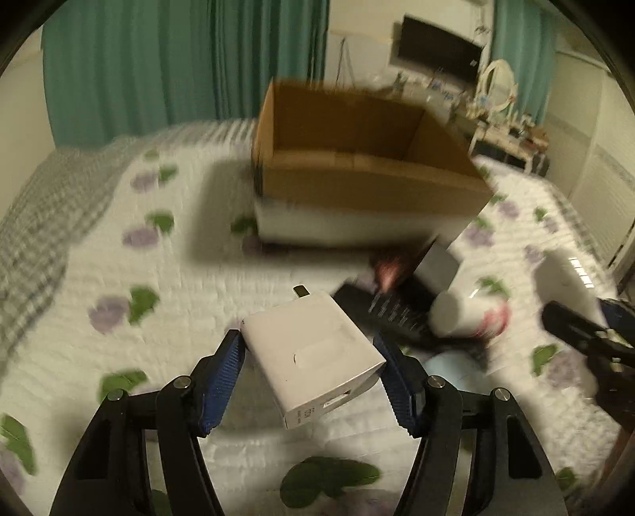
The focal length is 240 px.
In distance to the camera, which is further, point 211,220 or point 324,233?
point 211,220

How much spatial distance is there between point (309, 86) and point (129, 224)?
268 millimetres

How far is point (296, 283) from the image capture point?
0.711ft

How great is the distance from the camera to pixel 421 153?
28.7cm

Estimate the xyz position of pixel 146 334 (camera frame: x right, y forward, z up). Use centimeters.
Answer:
(-12.4, 15.4, -4.8)

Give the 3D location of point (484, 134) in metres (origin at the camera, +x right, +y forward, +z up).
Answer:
(1.300, 1.231, 1.013)

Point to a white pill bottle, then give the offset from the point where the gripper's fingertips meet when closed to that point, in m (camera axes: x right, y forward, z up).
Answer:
(464, 317), offset (0.114, 0.019, 0.002)

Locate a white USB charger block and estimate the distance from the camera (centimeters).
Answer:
(313,353), 9.3 centimeters

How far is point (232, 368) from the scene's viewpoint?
94mm

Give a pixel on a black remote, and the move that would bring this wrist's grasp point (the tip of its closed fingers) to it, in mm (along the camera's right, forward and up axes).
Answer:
[392, 317], offset (67, 53, -1)

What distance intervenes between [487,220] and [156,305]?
416 mm

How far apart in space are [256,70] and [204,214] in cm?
201.5

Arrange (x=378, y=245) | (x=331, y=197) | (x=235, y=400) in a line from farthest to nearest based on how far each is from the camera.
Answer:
(x=378, y=245)
(x=331, y=197)
(x=235, y=400)

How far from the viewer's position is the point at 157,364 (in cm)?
14.2

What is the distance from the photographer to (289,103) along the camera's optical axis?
25.2 cm

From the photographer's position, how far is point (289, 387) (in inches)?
3.17

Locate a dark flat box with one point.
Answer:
(436, 261)

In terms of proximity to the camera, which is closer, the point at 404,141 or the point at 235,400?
the point at 235,400

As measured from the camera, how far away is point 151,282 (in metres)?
0.186

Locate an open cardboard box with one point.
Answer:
(357, 158)

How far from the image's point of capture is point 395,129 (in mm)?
292

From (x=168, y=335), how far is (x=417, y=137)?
15.01 inches
